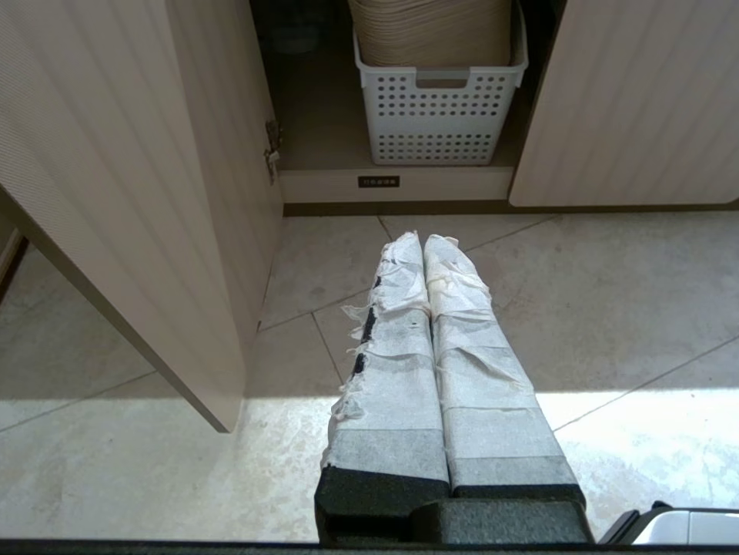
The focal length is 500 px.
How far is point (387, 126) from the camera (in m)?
0.833
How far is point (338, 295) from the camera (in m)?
0.854
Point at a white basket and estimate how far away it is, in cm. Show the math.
Location: (436, 126)
Edges: (366, 105), (516, 87)
Size in pixels = sqrt((516 - 366)**2 + (105 - 87)**2) = 151 px
True size ~ 23.4 cm
Depth = focal length * true size / size in pixels = 500 * 23.4 / 151 = 77.5 cm
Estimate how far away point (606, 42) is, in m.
0.625
